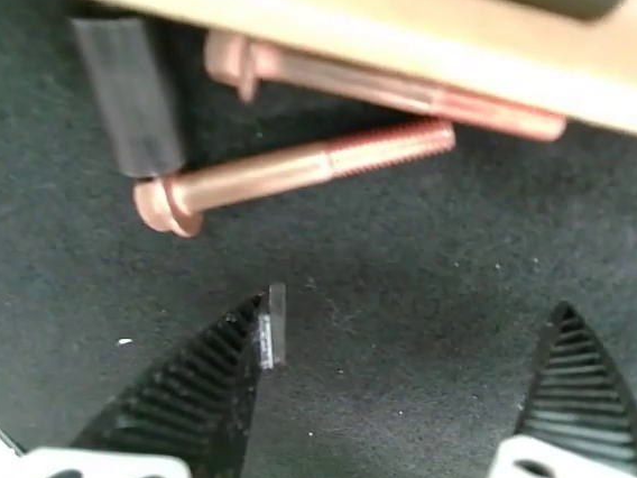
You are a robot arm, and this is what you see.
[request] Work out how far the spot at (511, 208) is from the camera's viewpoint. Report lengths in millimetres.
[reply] 124
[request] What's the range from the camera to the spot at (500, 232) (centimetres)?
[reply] 12.8
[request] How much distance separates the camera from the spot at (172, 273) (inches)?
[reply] 6.2
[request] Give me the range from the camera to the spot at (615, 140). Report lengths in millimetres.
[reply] 109
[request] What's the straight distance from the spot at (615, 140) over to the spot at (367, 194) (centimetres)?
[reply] 5.7
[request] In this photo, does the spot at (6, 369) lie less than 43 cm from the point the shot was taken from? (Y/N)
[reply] Y
